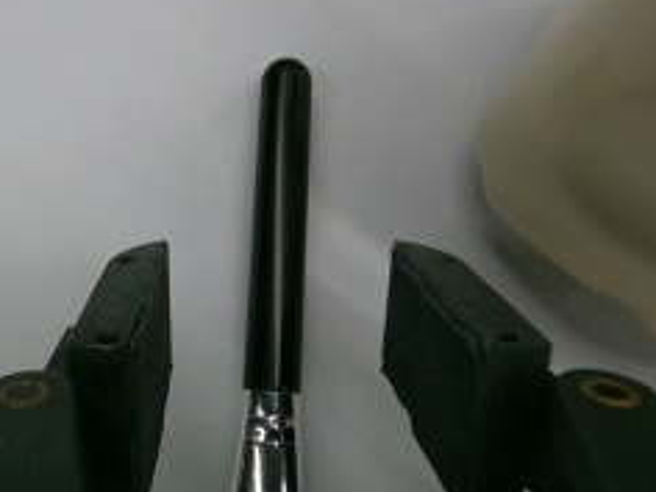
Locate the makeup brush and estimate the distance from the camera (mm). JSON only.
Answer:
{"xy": [279, 240], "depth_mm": 107}

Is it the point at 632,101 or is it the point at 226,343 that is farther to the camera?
the point at 226,343

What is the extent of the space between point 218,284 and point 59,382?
0.066 metres

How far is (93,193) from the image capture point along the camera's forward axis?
0.422 ft

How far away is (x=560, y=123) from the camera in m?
0.111

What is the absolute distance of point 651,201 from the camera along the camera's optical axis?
10.6 cm

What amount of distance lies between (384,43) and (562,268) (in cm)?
6.6

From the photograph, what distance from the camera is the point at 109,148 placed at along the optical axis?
132 millimetres

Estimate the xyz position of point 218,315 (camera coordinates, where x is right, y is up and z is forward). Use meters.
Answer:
(-0.024, -0.015, 0.128)

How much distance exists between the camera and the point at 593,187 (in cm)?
11.3

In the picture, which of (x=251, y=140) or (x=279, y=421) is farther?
(x=251, y=140)

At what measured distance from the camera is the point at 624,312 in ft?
0.483

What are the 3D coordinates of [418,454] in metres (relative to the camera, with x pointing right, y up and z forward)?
(0.018, -0.044, 0.130)

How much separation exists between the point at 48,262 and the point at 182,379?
3.9 cm

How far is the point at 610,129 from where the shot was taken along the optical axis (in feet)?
0.332

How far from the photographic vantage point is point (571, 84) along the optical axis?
0.108 metres

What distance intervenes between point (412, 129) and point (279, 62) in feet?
0.135

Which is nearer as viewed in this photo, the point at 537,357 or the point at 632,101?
the point at 537,357
